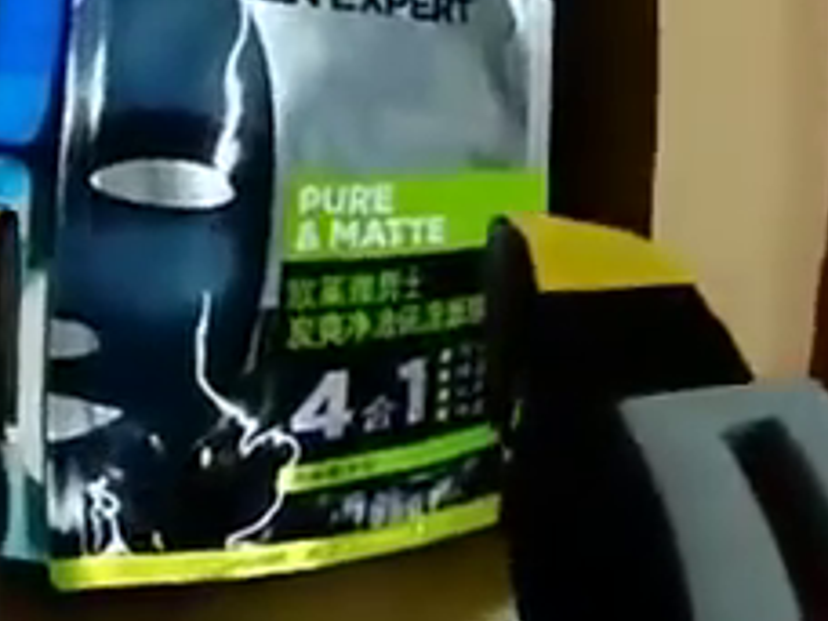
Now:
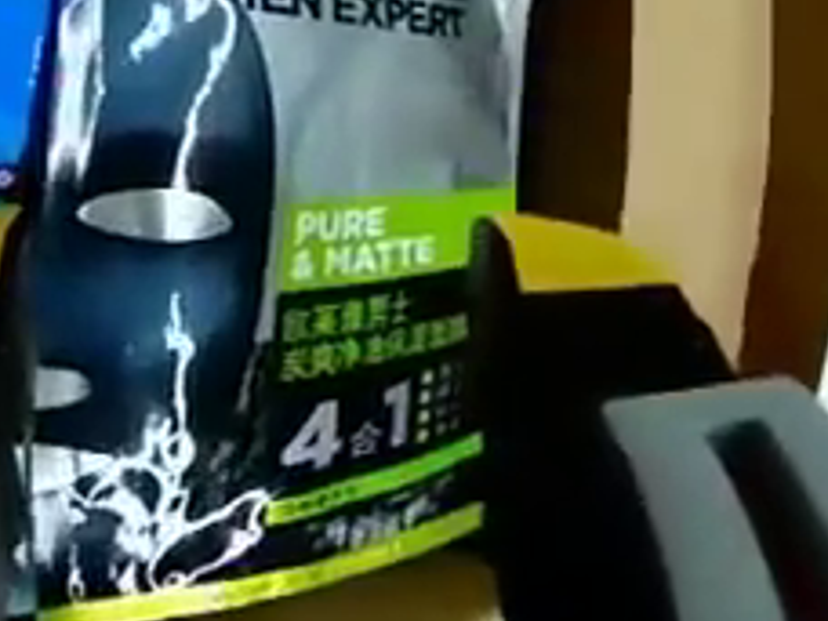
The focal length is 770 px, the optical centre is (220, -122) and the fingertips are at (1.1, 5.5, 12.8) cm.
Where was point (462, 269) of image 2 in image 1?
[478, 251]
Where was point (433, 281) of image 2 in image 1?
[448, 260]
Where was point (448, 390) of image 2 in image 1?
[468, 370]
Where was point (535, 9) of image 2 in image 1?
out of view
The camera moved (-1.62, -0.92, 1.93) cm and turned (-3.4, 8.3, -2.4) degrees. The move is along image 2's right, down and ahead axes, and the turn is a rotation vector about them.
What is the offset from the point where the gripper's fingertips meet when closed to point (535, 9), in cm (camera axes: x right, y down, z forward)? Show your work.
Match in image 1: out of view, so can't triangulate
Depth by eye: about 18.3 cm
Right of the camera: about 8.1 cm
Down from the camera: about 3.3 cm
Offset = (right, down, depth) - fingertips = (8.1, 3.3, 18.3) - (1.1, 5.5, 12.8) = (7.0, -2.2, 5.5) cm
Is that point where the fingertips would close? no
